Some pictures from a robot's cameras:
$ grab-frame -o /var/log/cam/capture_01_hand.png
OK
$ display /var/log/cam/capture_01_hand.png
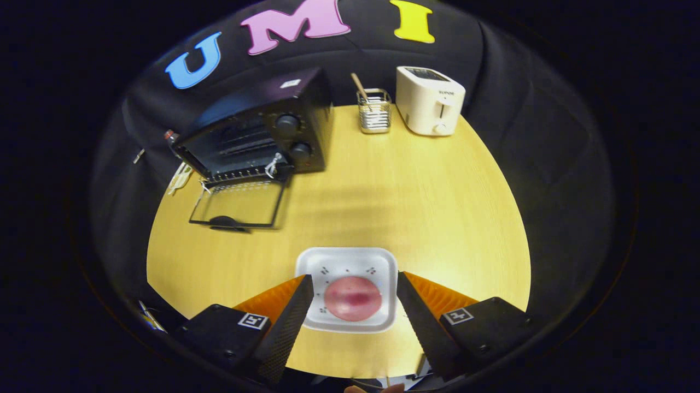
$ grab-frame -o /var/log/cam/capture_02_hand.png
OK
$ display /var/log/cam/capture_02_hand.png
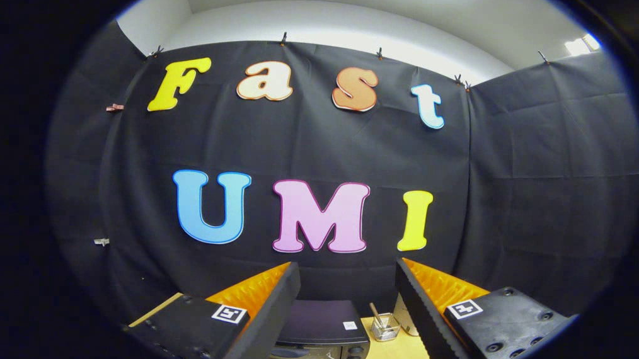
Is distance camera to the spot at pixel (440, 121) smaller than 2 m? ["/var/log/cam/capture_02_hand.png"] yes
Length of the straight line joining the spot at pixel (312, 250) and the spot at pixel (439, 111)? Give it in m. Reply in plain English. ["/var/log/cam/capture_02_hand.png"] The distance from the spot at pixel (312, 250) to the spot at pixel (439, 111) is 1.020 m.
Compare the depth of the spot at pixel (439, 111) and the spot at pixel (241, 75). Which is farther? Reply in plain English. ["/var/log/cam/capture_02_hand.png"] Between the spot at pixel (439, 111) and the spot at pixel (241, 75), the greater distance from the camera belongs to the spot at pixel (439, 111).
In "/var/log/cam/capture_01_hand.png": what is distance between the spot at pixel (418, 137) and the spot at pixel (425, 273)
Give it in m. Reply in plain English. Between the spot at pixel (418, 137) and the spot at pixel (425, 273), the distance is 0.343 m.
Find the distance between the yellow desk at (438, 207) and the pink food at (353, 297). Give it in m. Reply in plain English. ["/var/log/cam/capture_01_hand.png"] The segment joining the yellow desk at (438, 207) and the pink food at (353, 297) has a length of 0.222 m.
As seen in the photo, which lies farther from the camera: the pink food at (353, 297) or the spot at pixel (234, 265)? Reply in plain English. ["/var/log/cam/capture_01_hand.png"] Ranking the pink food at (353, 297) and the spot at pixel (234, 265) by depth, the farther comes out as the spot at pixel (234, 265).
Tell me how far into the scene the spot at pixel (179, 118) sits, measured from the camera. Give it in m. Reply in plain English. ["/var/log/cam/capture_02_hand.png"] The spot at pixel (179, 118) appears at a camera distance of 0.734 m.
